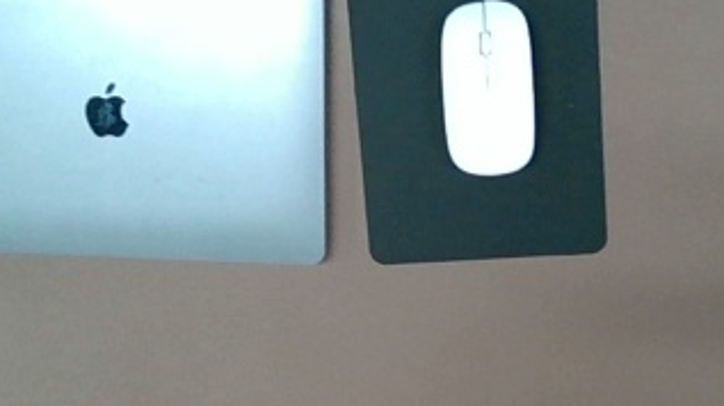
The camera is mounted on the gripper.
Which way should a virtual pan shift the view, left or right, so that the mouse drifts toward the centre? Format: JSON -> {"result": "right"}
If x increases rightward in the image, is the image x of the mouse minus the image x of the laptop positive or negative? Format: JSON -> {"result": "positive"}
